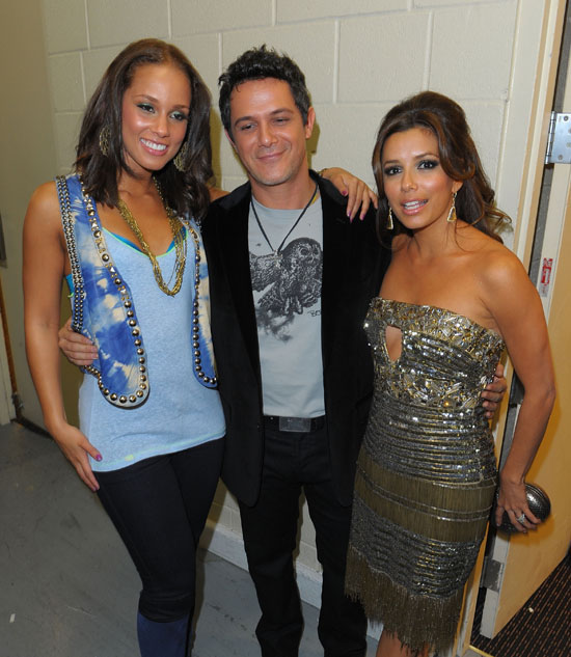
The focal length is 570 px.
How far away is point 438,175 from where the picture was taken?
1.37 meters

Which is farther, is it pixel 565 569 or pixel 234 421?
pixel 565 569

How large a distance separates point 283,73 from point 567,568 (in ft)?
7.61

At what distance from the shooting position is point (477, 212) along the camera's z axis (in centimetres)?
145

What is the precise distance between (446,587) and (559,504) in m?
1.03

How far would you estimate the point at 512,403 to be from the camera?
179cm

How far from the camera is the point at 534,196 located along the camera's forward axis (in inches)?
62.8

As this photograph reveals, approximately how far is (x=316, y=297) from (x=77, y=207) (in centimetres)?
66

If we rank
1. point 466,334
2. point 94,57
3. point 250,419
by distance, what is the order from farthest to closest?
point 94,57, point 250,419, point 466,334

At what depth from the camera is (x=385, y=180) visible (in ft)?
4.70

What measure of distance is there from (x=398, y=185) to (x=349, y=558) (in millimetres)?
1051

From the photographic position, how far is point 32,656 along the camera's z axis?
202 cm

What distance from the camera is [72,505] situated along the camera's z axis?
2918 mm

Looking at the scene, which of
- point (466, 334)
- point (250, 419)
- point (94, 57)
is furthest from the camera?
point (94, 57)

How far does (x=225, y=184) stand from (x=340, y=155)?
0.53m

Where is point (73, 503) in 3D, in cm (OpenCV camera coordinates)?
(-109, 90, 294)

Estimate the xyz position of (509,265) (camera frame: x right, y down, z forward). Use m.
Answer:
(0.52, -0.15, 1.32)

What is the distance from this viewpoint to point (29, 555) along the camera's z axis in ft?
8.32

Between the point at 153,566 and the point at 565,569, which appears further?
the point at 565,569

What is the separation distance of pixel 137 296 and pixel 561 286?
1286 mm

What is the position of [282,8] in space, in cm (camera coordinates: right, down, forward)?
(-1, -105, 187)

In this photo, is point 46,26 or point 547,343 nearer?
point 547,343

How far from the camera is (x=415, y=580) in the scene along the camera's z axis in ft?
4.78
